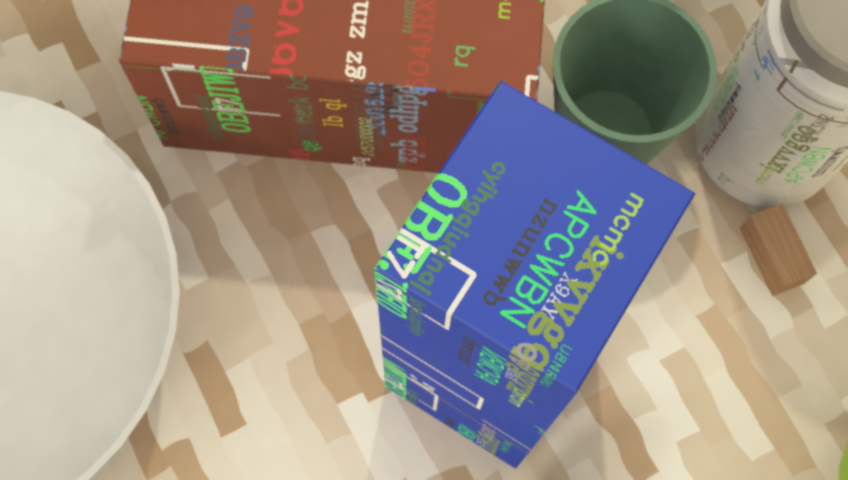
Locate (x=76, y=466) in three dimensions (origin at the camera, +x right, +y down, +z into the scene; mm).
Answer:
(-144, 94, 492)

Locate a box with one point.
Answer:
(328, 74)

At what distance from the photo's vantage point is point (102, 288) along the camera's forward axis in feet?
1.763

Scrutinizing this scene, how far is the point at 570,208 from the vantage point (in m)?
0.352

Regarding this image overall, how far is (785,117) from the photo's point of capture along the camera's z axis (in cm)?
47.1

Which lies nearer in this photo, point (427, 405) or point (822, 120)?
point (822, 120)

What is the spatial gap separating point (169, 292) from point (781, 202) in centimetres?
27.9

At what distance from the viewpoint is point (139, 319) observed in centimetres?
52.2

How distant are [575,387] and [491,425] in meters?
0.130

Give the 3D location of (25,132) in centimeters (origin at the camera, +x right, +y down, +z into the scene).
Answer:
(-17.9, -4.8, 53.3)

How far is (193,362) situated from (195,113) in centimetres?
11.2

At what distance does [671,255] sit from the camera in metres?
0.554

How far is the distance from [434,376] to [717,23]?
0.259 m

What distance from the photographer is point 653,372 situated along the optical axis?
0.537 meters

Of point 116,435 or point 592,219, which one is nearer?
point 592,219

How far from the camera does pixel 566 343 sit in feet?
1.117

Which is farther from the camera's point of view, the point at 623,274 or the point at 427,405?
the point at 427,405

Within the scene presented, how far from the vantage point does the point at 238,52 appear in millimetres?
478
